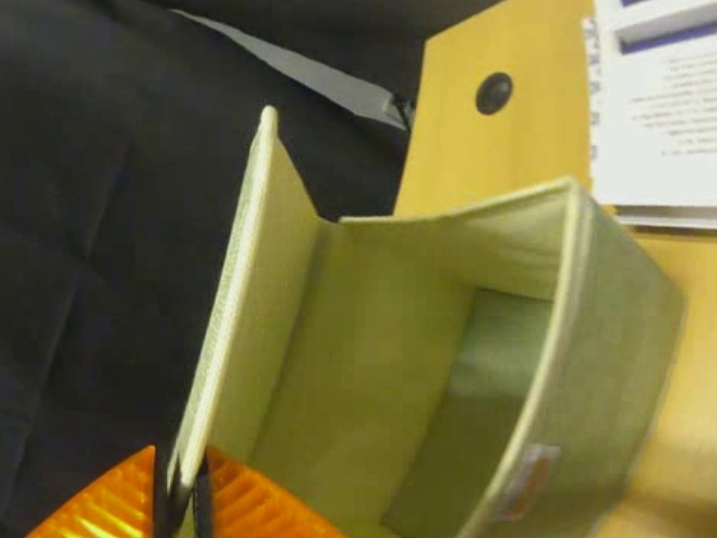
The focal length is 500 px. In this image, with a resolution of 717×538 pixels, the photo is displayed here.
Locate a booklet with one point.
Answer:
(714, 64)

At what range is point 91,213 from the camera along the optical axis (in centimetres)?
73.8

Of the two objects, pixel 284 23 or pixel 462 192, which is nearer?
pixel 462 192

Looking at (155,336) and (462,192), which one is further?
(155,336)

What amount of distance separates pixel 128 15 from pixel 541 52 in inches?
28.60

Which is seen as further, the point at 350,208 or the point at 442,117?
the point at 350,208

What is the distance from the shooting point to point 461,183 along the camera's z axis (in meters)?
0.51

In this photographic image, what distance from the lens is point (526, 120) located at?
45.6 cm

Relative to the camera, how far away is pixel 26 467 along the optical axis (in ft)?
2.20

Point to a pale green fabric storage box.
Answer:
(555,353)

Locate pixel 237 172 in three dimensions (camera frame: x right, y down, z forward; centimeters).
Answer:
(-20.9, -19.8, 85.4)

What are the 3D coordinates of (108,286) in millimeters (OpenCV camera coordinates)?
(-412, 36, 754)

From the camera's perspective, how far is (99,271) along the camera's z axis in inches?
29.36

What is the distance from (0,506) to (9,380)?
30.0 cm

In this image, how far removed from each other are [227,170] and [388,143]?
1.164ft

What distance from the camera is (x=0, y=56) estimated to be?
63.7 cm

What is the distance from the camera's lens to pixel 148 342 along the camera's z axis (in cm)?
78.7

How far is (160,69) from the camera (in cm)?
77.6

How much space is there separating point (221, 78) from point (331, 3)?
278 millimetres
